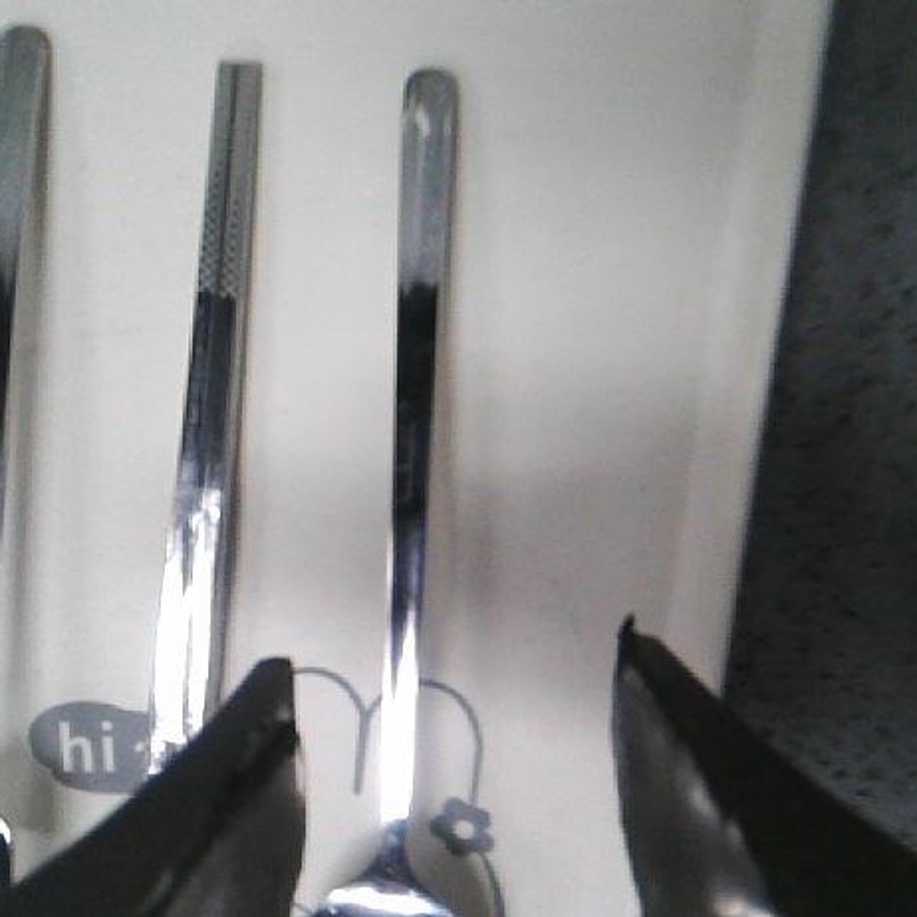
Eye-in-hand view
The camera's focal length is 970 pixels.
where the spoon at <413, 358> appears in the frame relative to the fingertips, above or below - above
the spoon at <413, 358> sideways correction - 0.8 centimeters to the left
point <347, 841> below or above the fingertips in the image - below
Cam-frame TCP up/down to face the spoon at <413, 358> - up
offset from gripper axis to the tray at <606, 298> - 2.6 centimeters to the right, 3.5 centimeters up
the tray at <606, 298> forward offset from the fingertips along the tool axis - 7.6 centimeters
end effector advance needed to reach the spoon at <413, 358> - 7.6 centimeters
